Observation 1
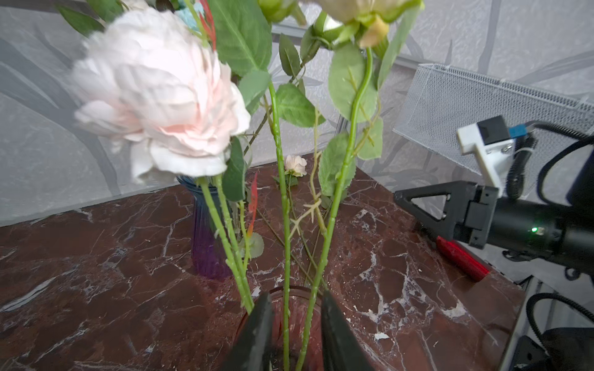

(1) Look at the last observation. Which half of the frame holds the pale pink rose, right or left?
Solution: left
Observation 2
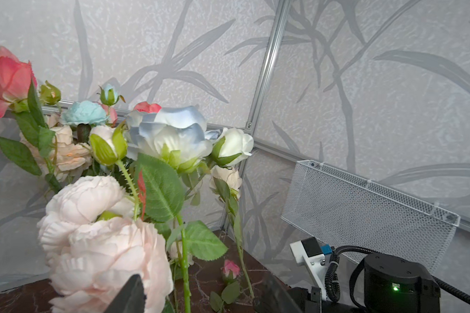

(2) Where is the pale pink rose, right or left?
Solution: left
